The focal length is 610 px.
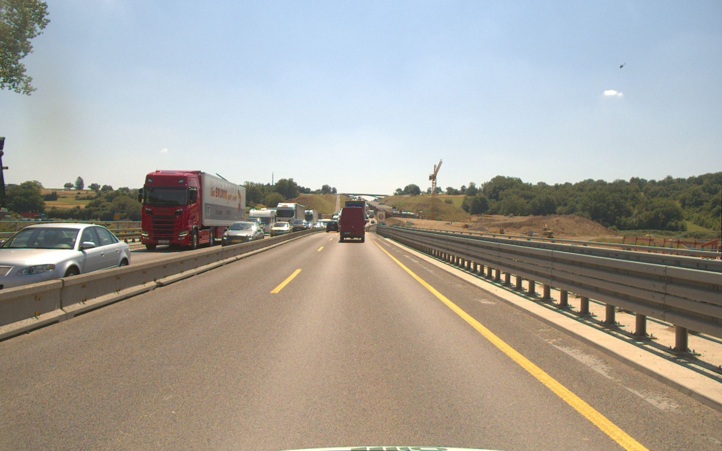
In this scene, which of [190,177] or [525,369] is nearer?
[525,369]

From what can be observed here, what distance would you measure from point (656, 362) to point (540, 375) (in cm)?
140

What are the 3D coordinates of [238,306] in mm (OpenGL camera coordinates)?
(-2375, -1483, -11225)

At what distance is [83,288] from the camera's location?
396 inches

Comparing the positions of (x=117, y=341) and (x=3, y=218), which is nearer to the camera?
(x=117, y=341)

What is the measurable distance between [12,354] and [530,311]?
314 inches

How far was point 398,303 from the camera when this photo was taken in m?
11.9

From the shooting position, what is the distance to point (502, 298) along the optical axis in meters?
12.7

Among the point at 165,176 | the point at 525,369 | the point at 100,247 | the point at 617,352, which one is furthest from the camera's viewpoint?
the point at 165,176

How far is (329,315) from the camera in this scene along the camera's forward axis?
10281 millimetres

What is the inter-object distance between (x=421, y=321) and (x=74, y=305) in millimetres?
5551

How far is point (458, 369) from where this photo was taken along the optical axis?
6.59m

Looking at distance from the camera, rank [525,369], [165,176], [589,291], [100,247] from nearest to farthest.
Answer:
[525,369] → [589,291] → [100,247] → [165,176]

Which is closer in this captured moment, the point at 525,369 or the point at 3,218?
the point at 525,369

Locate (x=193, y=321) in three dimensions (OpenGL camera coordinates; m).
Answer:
(-2.67, -1.47, -9.39)

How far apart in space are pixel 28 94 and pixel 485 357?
154 feet

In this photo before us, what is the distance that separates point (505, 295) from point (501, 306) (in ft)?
3.91

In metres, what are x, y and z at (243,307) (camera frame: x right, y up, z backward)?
(-2.23, -1.48, -10.97)

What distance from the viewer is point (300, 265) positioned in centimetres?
2210

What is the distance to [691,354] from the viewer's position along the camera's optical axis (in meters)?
7.06

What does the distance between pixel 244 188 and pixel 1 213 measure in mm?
31445

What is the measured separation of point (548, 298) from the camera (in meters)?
12.2

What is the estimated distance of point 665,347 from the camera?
745cm
